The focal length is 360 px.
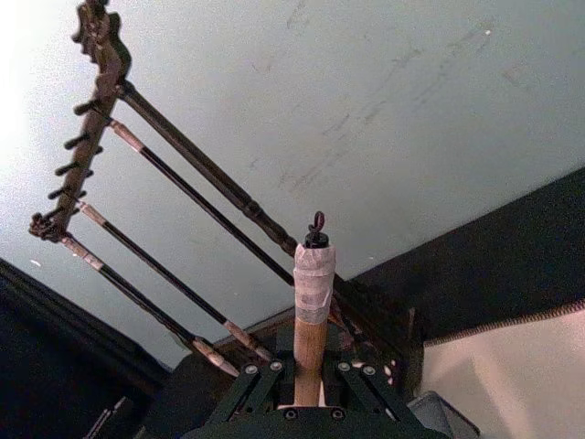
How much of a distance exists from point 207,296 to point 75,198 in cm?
41.1

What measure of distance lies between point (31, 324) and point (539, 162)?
114.9 centimetres

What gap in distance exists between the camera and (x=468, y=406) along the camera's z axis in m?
0.255

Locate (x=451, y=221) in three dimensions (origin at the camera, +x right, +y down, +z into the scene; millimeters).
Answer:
(186, 2, 415)

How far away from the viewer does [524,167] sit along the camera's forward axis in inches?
13.86

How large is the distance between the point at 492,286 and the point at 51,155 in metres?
0.679

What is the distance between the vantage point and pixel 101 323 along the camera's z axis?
100.3cm

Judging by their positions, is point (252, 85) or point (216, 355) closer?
point (252, 85)

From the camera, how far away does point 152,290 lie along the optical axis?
2.606ft

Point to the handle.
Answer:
(311, 328)

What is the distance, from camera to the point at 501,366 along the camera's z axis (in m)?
0.255

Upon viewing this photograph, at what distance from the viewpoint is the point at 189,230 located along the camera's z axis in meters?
0.610

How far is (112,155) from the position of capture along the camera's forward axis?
1.818 feet

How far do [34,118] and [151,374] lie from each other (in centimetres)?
75.2

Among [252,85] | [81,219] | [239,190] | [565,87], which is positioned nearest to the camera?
[239,190]

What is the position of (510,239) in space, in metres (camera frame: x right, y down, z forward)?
(0.205, 0.018, 0.333)

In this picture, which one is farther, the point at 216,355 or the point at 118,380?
the point at 118,380

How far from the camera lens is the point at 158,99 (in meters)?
0.455
